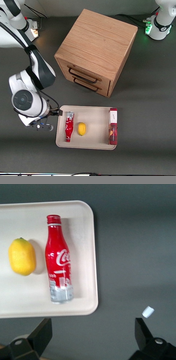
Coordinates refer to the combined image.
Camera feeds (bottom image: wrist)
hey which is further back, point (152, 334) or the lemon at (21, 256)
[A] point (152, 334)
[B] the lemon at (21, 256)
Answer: A
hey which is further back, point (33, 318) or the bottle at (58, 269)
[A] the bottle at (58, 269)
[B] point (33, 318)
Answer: B
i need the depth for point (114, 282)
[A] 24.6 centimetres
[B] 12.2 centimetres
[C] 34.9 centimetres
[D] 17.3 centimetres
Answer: C
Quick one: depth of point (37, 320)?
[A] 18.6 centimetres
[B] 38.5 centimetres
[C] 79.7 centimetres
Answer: B
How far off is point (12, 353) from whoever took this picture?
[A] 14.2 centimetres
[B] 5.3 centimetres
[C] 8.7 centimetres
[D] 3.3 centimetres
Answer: C
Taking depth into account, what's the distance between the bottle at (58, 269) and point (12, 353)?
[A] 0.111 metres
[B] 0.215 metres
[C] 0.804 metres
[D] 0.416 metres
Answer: B
